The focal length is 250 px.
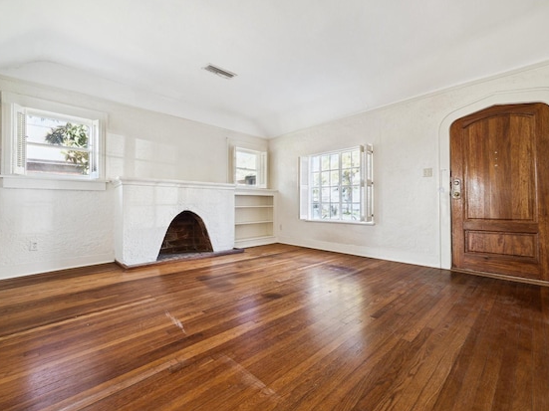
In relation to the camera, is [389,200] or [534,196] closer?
[534,196]

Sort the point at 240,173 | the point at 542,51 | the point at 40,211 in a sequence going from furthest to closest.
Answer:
the point at 240,173 → the point at 40,211 → the point at 542,51

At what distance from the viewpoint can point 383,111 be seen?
4.15 m

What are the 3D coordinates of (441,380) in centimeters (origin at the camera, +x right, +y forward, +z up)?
(86, 132, -90)

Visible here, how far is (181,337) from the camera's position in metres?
1.73

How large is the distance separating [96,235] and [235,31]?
11.1 ft

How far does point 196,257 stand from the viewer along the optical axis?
418 cm

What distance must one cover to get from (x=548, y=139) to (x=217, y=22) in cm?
381

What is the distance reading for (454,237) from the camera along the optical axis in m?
3.48

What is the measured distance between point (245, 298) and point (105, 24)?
3.14 metres

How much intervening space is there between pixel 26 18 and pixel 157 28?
120 centimetres

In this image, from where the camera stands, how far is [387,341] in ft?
5.52

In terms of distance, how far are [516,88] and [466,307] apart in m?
2.69

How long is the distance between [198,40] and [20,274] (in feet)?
11.8

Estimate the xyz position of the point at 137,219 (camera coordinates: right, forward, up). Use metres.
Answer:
(-2.00, 3.69, -0.20)

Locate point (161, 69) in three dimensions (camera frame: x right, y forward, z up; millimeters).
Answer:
(-1570, 3525, 1903)

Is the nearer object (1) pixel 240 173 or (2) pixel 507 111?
(2) pixel 507 111

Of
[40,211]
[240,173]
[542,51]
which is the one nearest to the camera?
[542,51]

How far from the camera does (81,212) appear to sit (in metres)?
3.64

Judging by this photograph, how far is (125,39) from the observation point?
112 inches

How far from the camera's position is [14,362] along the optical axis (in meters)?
1.47

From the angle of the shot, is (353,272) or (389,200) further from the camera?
(389,200)

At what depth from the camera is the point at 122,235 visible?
3.62 meters
